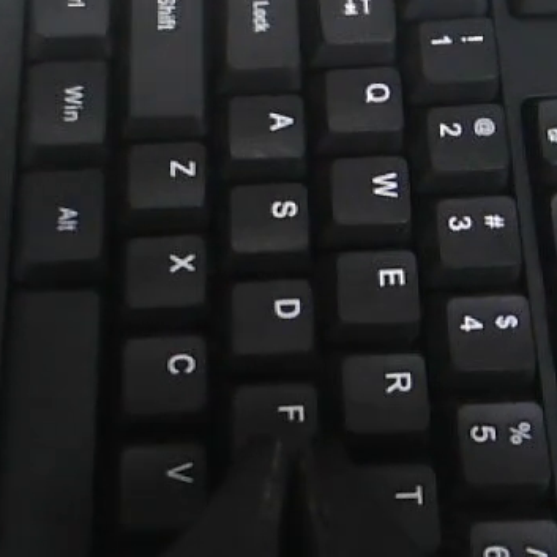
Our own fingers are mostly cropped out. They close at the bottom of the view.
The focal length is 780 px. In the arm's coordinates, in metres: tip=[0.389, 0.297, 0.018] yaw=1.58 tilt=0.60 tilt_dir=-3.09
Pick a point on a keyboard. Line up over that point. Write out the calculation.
Keyboard: pixel (354, 205)
Spot straight below the gripper: (290, 533)
Error right in the picture ≈ 0.012 m
Error up in the picture ≈ 0.058 m
Picture right, in the arm's axes = (cos(yaw), sin(yaw)) = (cos(1.58), sin(1.58)) = (-0.009, 1.000)
Picture up, in the arm's axes = (-sin(yaw), cos(yaw)) = (-1.000, -0.009)
Move = error right × picture right + error up × picture up = 0.012 × (-0.009, 1.000) + 0.058 × (-1.000, -0.009) = (-0.058, 0.011) m
Target = tip + move = (0.389, 0.297) + (-0.058, 0.011) = (0.331, 0.308) m
Length of the move = √((-0.058)² + 0.011²) = 0.059 m
Lined up before the move (within 0.02 m)? 0.059 ≥ 0.02, so no
